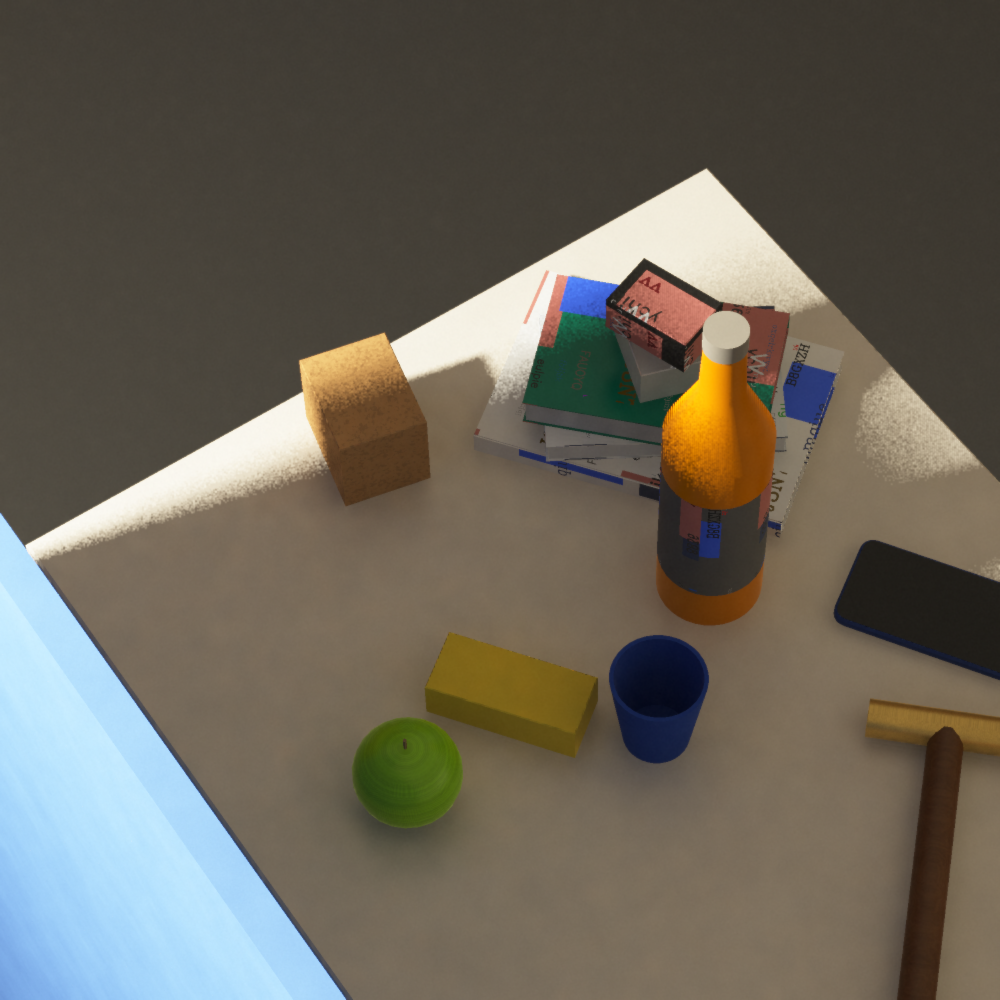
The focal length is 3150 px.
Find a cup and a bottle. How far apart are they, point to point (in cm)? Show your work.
Cup: pixel (658, 695), depth ~ 218.5 cm
Bottle: pixel (715, 484), depth ~ 208.2 cm
Gap in the image plane ~ 14.9 cm
Depth gap = 218.5 - 208.2 = 10.3 cm
Straight-line distance = sqrt(gap in the image plane**2 + depth gap**2) = sqrt(14.9**2 + 10.3**2) = 18.1 cm
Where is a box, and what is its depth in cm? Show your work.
Position in the image: (365, 419)
Edge pixels: (341, 347), (390, 490)
Size in the image = sqrt((390 - 341)**2 + (490 - 347)**2) = 151 px
Actual size ~ 11.0 cm
Distance from the camera = focal length * actual size / size in the image = 3150 * 11.0 / 151 = 229.5 cm
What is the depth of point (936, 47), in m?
3.406
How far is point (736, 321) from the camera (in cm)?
200.5
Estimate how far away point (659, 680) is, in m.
2.172
